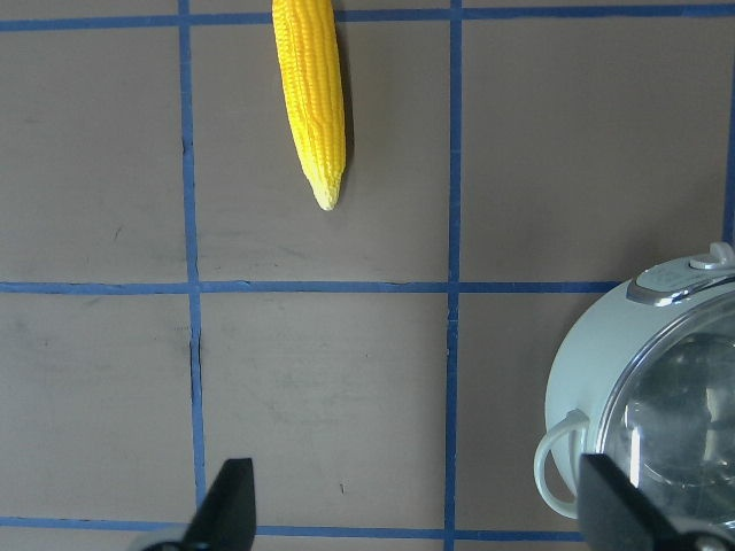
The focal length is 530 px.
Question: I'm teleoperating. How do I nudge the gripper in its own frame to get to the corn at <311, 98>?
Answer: Left 60 millimeters, up 174 millimeters and forward 291 millimeters.

